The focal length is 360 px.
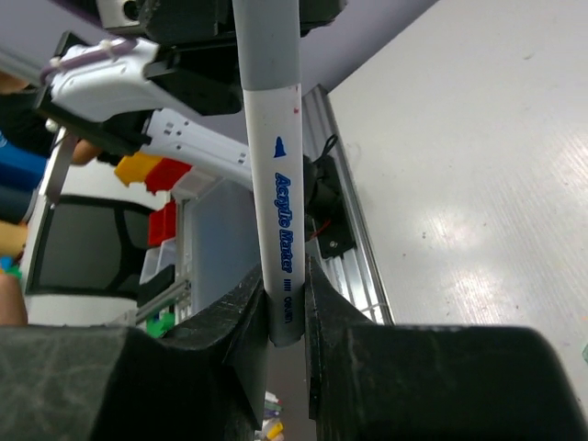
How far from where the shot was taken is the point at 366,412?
0.098ft

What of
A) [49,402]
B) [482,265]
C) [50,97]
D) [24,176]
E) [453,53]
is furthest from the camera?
[24,176]

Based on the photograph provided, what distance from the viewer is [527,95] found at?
47.5 cm

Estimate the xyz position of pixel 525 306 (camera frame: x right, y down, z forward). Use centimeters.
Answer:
(25.7, 10.0, 40.8)

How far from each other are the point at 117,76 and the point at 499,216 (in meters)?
0.450

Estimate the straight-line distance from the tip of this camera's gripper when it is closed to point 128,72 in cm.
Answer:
23.3

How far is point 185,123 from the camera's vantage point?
0.480 meters

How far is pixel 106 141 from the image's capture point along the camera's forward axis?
1.364ft

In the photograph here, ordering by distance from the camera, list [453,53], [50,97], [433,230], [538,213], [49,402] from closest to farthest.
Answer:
1. [49,402]
2. [50,97]
3. [538,213]
4. [433,230]
5. [453,53]

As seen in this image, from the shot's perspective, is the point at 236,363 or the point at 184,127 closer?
the point at 236,363

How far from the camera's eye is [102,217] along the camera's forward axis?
1.493 m

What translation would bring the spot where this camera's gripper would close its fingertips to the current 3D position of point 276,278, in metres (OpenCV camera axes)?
(-0.002, -0.001, -0.045)

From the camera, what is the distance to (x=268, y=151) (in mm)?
80

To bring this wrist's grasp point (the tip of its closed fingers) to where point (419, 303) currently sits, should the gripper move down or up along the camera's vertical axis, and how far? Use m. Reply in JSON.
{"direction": "down", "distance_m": 0.099}

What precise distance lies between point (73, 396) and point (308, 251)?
2.096ft

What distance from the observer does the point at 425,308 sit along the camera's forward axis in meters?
0.489

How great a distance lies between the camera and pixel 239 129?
0.869 metres

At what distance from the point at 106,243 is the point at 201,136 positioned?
1.188m

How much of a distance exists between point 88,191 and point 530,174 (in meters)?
1.592

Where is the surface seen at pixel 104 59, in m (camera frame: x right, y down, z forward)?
(-0.175, -0.142, 0.317)

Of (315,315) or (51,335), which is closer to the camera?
(51,335)

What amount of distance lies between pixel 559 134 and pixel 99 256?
1.506 metres

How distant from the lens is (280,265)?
0.101 m

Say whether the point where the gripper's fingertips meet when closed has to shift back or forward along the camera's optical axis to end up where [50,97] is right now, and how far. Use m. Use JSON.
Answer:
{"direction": "forward", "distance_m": 0.214}

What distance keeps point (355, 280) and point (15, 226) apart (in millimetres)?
2493

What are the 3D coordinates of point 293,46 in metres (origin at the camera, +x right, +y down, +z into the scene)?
(-0.001, -0.034, 0.070)

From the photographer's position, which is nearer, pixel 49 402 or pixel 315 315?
pixel 49 402
